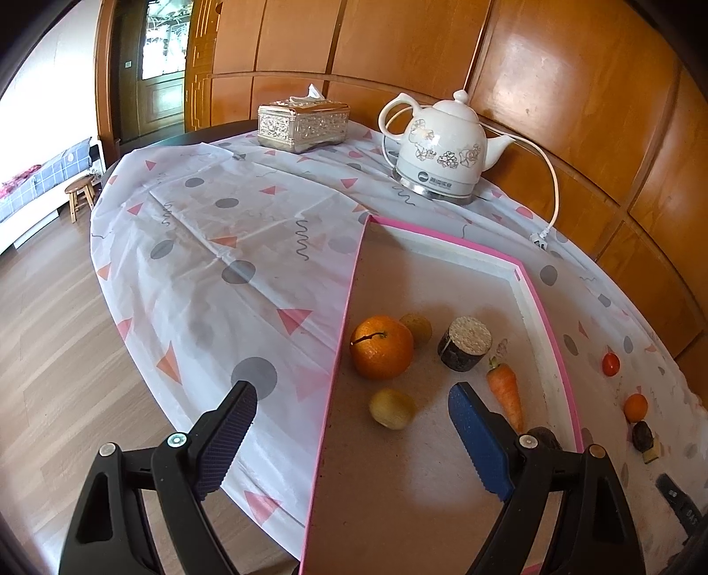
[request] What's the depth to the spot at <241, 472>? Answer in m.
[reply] 0.135 meters
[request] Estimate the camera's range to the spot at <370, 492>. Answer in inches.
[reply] 5.0 inches
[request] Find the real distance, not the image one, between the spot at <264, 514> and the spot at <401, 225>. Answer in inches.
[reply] 10.9 inches
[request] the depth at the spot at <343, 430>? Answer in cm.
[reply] 15.0 centimeters
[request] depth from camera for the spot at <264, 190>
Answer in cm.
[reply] 33.3 centimeters
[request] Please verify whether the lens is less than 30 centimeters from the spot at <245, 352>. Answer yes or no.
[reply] yes
